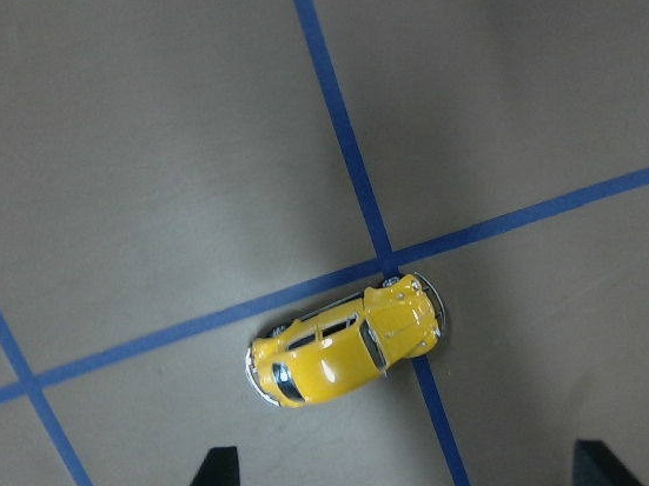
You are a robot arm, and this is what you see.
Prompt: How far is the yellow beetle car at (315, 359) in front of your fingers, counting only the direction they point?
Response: 14.7 cm

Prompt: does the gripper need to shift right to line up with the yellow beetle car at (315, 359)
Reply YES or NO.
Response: NO

